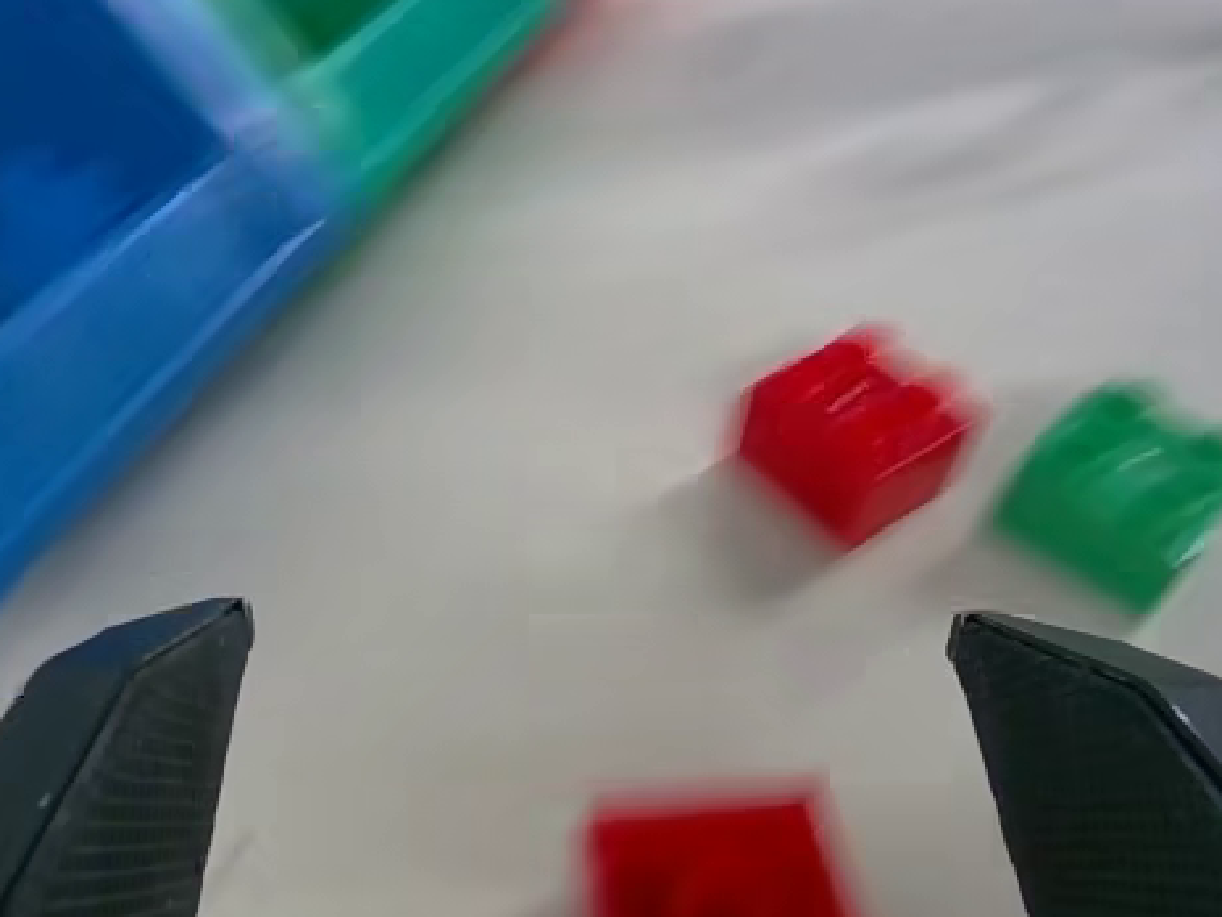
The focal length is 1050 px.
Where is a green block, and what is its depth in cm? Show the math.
Pixel: (1123, 491)
Opposite edges: (1050, 432), (1208, 537)
Apparent span = √((1208 - 1050)² + (537 - 432)²) = 190 px
Physical span ≈ 3.1 cm
Distance = focal length × physical span / apparent span = 1050 × 3.1 / 190 = 17.1 cm
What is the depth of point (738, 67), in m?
0.310
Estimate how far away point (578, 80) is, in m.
0.306
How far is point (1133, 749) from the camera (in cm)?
7.4
